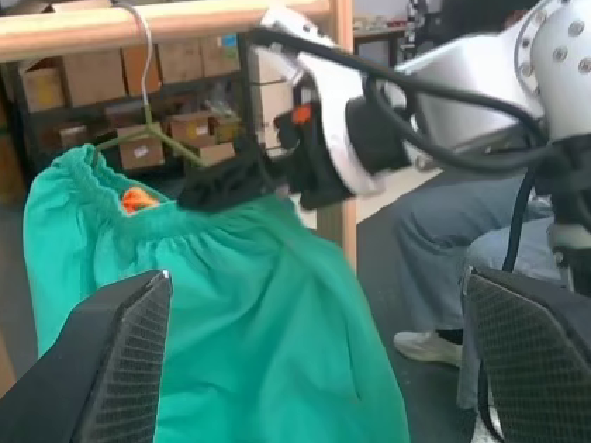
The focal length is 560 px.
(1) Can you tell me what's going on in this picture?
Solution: A robot arm reaches toward a green garment with a gathered top edge that hangs from a hanger on a wooden rail, with a seated person and shelves of cardboard boxes behind.
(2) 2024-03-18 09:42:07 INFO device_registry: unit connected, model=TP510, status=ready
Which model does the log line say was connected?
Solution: The log line gives the model as TP510.
(3) Depth of the point at (584,103) from the viewer in cm? A rough figure will do.
Solution: Along the camera's viewing axis, the point at (584,103) is 25 cm out.
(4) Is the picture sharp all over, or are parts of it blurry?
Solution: Parts of it are blurry, especially the robot arm's gripper near the middle.
(5) Camera-to-shorts at (234,363) range in cm? A rough figure will do.
Solution: The shorts at (234,363) have a depth from the camera of 37 cm.
(6) Could you tell me how far apart the shorts at (234,363) and the point at (584,103) really are in cm? A rough figure will do.
Solution: Going straight from the shorts at (234,363) to the point at (584,103) covers 26 cm.
(7) does the point at (294,339) sit further than 80 cm away from the lens
Reply YES or NO.
Solution: NO
